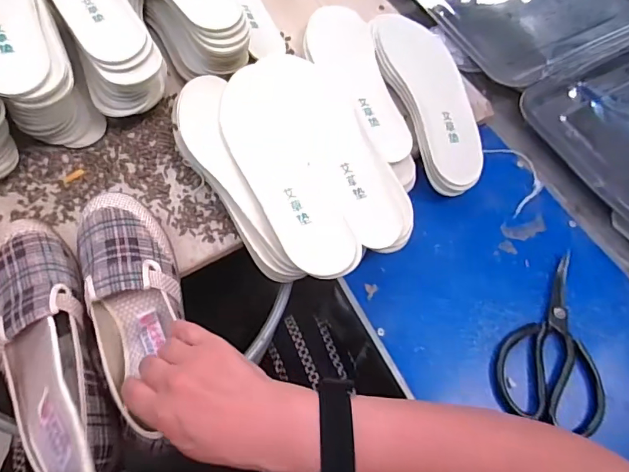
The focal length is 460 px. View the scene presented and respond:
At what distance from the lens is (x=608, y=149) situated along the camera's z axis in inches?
25.10

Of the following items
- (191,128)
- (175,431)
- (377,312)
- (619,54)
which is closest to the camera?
(175,431)

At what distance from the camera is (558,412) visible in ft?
1.67

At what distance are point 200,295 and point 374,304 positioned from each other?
0.37m

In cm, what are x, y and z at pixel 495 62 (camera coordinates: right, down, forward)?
(26.1, -25.7, 68.4)

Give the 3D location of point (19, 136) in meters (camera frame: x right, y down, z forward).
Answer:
(-0.346, -0.116, 0.486)

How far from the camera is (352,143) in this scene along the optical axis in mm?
506

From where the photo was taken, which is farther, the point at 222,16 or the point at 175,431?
the point at 222,16

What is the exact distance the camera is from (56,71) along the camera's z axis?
1.305 feet

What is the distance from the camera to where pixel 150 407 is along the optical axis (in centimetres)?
32.0

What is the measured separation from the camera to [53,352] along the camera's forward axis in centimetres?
34.6

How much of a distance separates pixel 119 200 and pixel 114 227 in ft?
0.12

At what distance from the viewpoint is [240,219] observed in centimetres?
45.7

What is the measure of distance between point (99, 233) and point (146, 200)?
0.09 metres

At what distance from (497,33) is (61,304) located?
0.70 meters

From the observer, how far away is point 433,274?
0.56 m

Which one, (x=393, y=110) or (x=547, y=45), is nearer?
(x=393, y=110)

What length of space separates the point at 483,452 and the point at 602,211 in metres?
0.42

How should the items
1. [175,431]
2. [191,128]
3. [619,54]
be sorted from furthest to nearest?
[619,54], [191,128], [175,431]

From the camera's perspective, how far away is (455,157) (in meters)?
0.56

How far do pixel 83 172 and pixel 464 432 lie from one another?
442 mm

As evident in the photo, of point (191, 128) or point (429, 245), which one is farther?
point (429, 245)

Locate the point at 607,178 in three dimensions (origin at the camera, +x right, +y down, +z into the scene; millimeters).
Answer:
(364, -78, 627)
